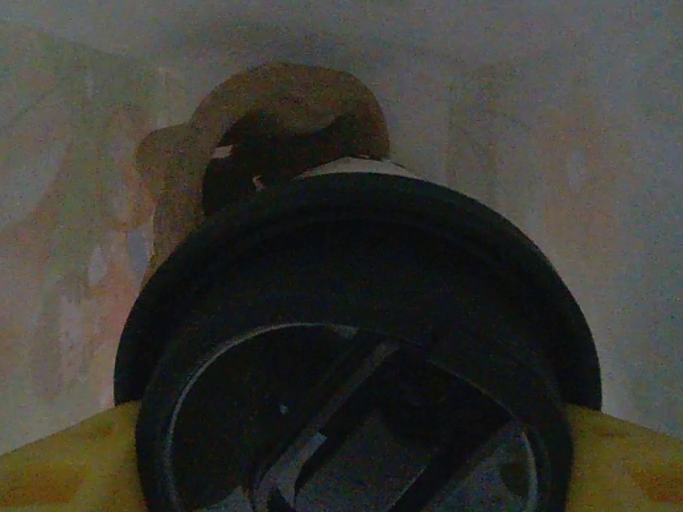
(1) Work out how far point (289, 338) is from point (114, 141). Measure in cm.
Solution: 16.0 cm.
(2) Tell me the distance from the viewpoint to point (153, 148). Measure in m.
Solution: 0.198 m.
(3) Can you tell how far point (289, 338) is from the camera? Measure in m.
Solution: 0.076 m.
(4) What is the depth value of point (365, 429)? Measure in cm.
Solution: 7.9 cm.
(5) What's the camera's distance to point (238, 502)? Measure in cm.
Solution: 8.3 cm.
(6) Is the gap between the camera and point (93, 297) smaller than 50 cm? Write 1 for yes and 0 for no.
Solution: 1
